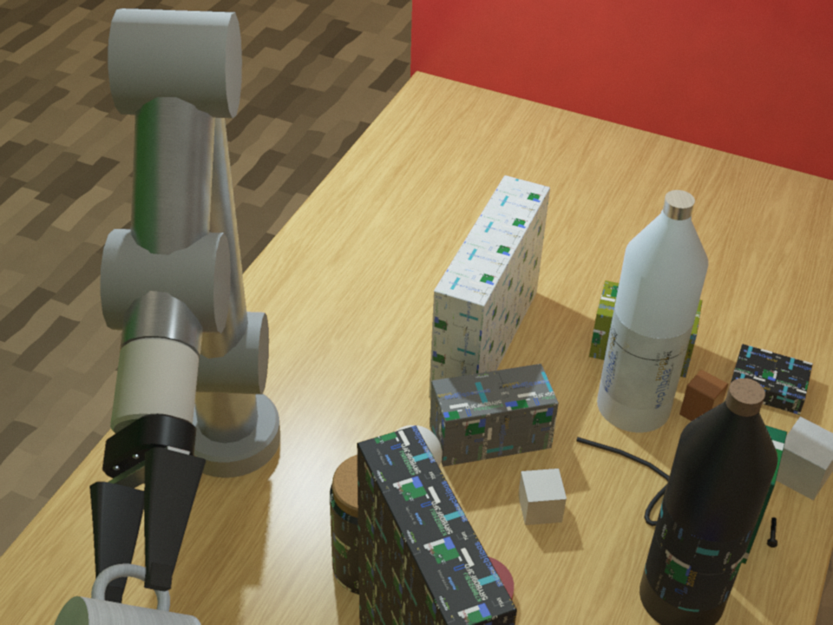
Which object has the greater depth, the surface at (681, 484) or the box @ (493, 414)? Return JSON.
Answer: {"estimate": "box @ (493, 414)"}
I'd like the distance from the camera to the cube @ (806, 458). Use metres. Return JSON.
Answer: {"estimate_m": 1.29}
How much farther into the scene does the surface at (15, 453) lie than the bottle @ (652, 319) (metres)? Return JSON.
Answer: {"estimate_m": 1.09}
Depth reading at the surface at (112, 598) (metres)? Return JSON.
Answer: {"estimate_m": 0.93}
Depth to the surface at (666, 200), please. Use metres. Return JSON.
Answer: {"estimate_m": 1.20}
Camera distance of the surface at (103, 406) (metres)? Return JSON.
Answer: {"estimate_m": 2.44}
